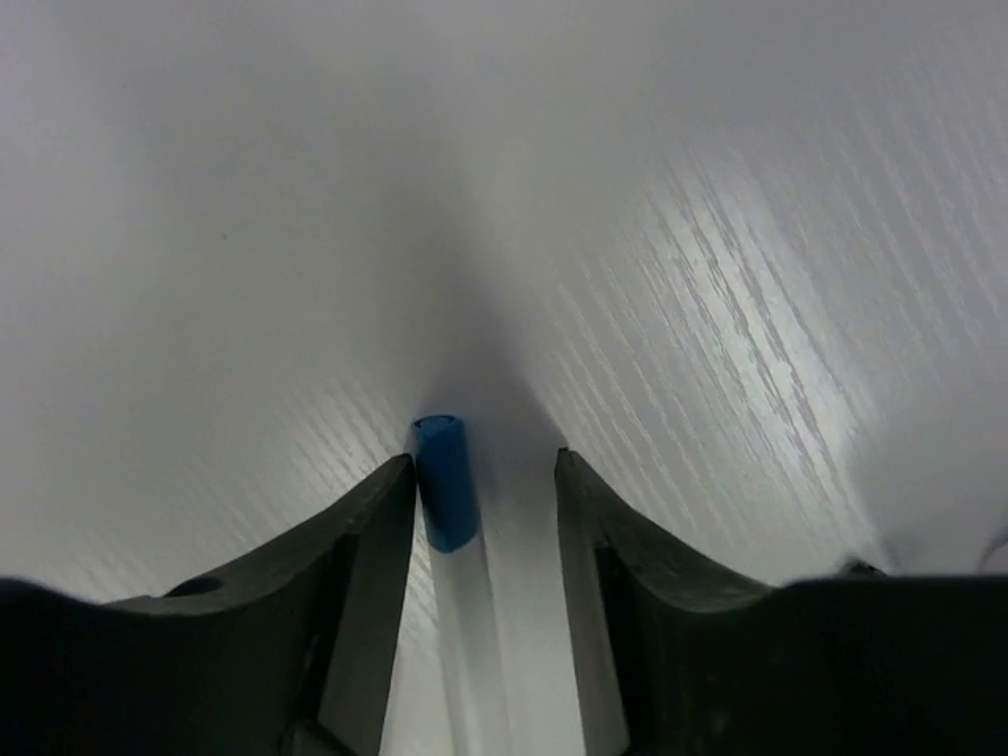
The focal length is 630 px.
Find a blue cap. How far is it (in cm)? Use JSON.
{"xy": [444, 481], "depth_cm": 14.1}
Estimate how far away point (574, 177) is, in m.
0.13
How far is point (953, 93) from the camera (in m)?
0.12
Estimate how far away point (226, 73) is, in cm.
12.8
